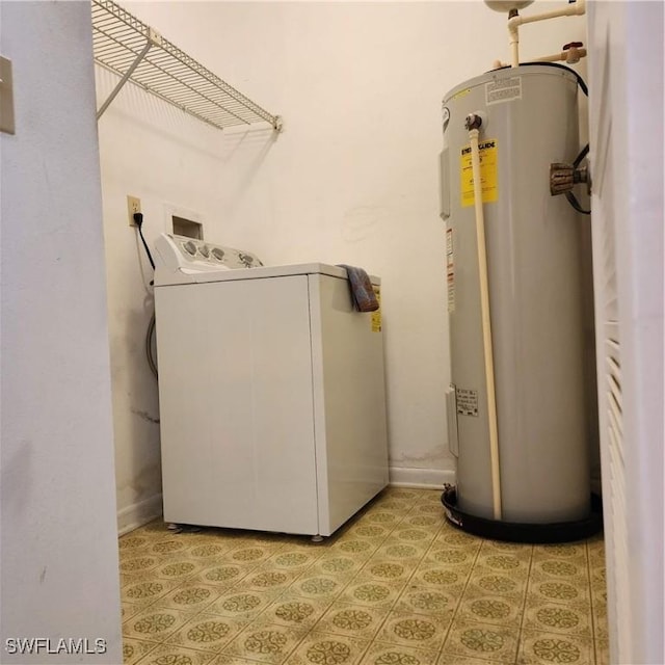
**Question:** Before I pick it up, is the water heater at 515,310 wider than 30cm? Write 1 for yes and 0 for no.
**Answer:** 1

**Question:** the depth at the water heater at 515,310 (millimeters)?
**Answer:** approximately 2752mm

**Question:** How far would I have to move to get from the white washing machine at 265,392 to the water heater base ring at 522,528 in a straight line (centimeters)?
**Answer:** approximately 99cm

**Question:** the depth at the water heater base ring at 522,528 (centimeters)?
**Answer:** approximately 270cm

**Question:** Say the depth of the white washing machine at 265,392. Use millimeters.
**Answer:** approximately 2861mm

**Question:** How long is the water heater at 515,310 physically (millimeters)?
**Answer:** approximately 1606mm

